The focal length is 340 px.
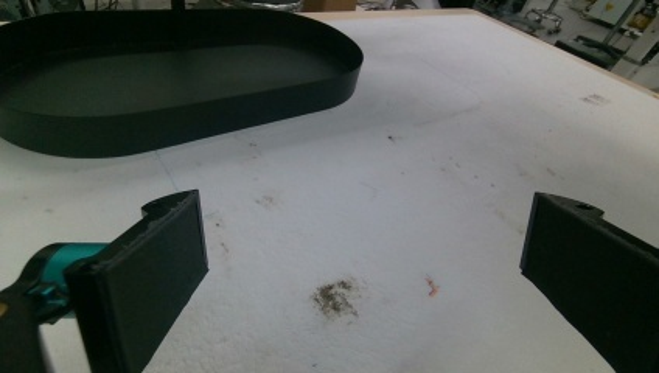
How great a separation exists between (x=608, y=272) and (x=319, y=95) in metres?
0.24

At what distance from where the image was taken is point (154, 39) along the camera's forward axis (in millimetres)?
314

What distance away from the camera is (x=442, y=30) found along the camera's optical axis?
542 mm

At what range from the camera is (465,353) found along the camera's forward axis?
0.16 metres

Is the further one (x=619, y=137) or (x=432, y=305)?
(x=619, y=137)

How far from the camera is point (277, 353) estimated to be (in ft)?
0.48

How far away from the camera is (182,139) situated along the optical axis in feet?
0.75

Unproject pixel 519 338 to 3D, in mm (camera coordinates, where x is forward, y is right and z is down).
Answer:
(174, 99, 79)

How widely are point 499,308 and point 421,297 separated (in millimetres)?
45

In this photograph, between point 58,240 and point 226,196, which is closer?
point 58,240

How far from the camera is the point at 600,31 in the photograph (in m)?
3.00

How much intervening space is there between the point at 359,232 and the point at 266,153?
0.09 m

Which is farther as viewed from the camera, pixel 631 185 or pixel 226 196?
pixel 631 185

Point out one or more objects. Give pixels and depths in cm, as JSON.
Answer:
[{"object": "black oval tray", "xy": [171, 86], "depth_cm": 27.8}]

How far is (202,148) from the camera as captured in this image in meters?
0.23

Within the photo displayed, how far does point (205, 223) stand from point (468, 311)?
0.15m

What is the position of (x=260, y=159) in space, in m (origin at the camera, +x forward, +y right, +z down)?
(0.235, -0.048, -0.019)

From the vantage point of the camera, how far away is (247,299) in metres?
0.16
